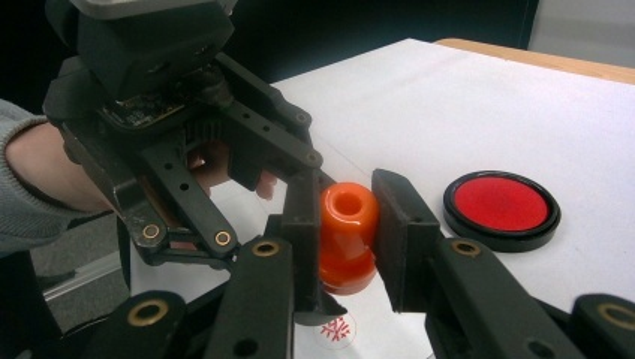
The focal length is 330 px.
Query: How much distance separates the camera from the orange stamp at (348, 231)?
Result: Roughly 3.2 inches
Query: depth of point (87, 286)
Result: Roughly 42.1 inches
Query: Of point (312, 163) and point (432, 222), is the latter farther from the camera?
Result: No
Query: For point (291, 47) and point (400, 222), how much farther from the camera is the first?
Result: Roughly 20.4 inches
Query: Point (423, 190) and point (126, 154): which one is nearer to the camera?
Result: Point (126, 154)
Query: How far off is the orange stamp at (348, 231) from point (291, 47)?
Result: Roughly 22.4 inches
